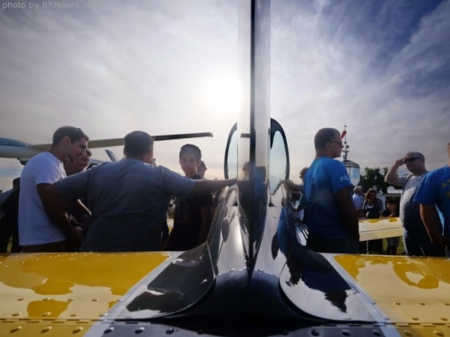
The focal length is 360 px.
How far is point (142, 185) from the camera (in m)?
2.37
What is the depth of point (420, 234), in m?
3.38
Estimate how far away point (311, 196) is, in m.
2.76
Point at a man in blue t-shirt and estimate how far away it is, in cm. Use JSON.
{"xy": [329, 199], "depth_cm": 265.0}
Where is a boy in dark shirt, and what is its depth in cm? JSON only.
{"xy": [190, 208], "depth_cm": 273.8}
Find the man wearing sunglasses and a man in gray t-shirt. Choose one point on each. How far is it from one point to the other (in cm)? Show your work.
Man wearing sunglasses: at (38, 198), depth ≈ 261.7 cm
Man in gray t-shirt: at (125, 199), depth ≈ 234.3 cm
Difference across the image ≈ 72.5 cm
Depth difference = 261.7 - 234.3 = 27.4 cm
Distance = √(difference across the image² + depth difference²) = √(72.5² + 27.4²) = 77.5 cm
